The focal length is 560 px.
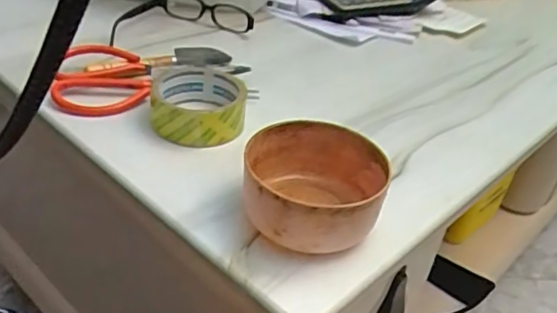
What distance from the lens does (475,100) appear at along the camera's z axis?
641mm

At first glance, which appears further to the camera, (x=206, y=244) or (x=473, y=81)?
(x=473, y=81)

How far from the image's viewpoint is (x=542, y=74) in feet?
2.363

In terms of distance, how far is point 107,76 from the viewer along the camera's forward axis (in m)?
0.578

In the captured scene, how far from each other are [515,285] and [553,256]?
156 millimetres

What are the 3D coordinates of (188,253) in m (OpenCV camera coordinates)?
(-0.072, 0.078, 0.449)

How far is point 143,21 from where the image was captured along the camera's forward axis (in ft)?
2.315

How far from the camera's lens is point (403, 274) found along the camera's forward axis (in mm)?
580

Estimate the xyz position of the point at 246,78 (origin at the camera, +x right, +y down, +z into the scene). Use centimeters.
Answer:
(-3.6, -8.8, 63.5)

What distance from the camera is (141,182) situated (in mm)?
461

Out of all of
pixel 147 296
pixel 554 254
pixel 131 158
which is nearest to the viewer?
pixel 131 158

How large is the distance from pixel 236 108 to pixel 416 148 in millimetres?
185

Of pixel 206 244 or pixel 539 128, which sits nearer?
pixel 206 244

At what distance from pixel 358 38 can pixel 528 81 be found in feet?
0.725

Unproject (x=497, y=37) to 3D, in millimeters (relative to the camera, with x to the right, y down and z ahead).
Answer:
(318, -173, 815)

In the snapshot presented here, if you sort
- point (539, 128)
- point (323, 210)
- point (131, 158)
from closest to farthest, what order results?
point (323, 210), point (131, 158), point (539, 128)

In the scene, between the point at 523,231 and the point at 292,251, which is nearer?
the point at 292,251

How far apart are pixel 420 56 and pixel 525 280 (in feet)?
2.024

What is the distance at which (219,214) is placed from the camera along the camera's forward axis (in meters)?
0.446

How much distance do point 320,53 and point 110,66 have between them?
0.876ft

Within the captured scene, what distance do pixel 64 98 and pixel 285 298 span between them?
0.315m

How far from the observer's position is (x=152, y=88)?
0.571m

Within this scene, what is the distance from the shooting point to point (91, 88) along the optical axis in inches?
22.54
